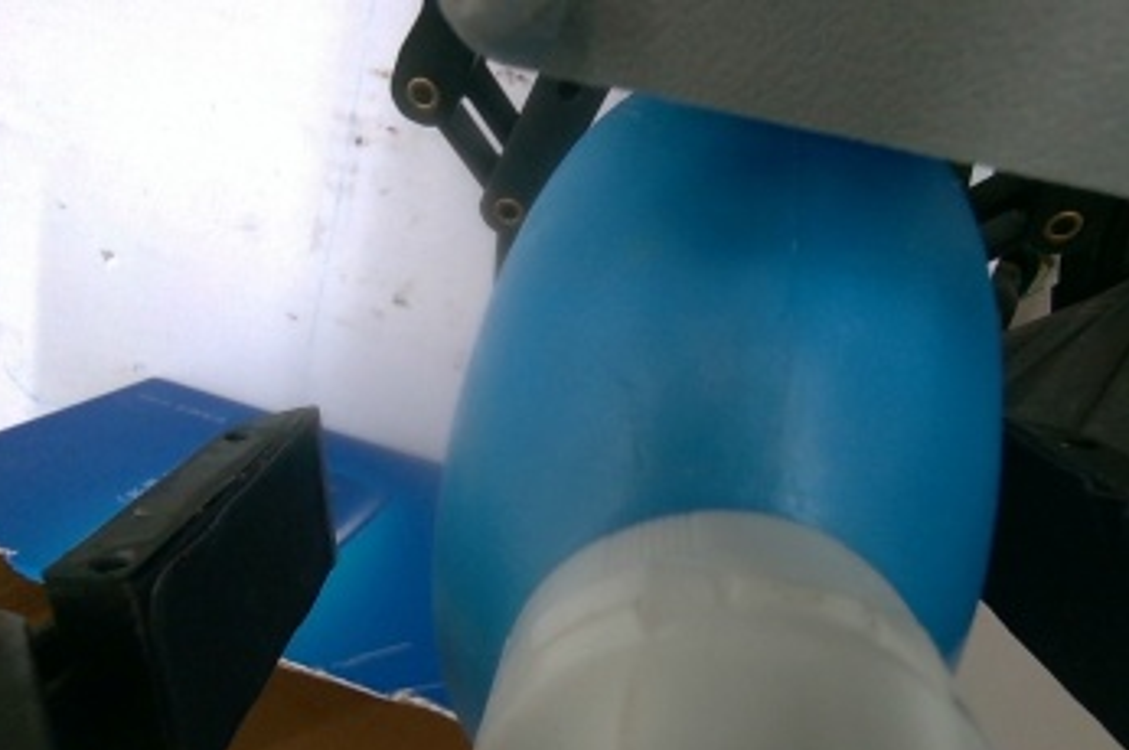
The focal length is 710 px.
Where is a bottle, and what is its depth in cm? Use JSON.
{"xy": [722, 480], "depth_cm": 6.8}
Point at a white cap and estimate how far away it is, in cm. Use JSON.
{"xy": [722, 657], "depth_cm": 5.0}
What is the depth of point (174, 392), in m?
0.367
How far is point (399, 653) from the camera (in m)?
0.237
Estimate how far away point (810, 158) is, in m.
0.075
